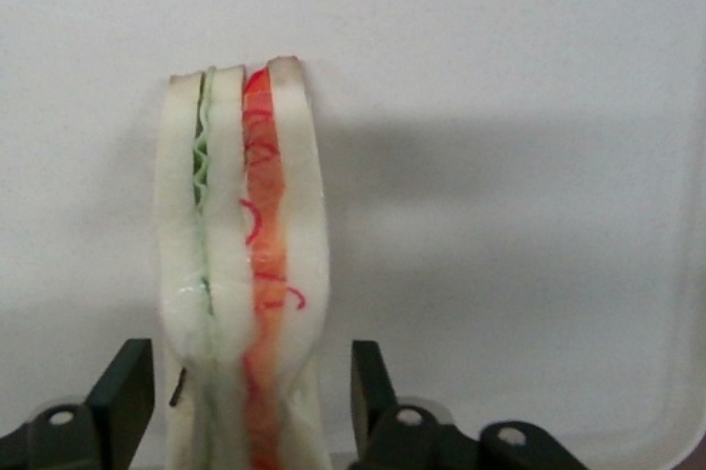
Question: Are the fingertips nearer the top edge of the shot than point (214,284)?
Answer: No.

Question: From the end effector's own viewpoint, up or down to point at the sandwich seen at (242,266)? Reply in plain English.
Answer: It has to go up to point at the sandwich seen at (242,266).

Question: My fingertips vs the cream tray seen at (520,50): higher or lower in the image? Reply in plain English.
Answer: In the image, the fingertips appear lower than the cream tray seen at (520,50).

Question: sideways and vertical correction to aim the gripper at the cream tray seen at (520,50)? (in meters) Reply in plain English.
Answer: Shift 0.094 m right and 0.094 m up.

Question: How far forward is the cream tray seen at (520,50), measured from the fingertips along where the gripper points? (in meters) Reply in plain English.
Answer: Something like 0.052 m.

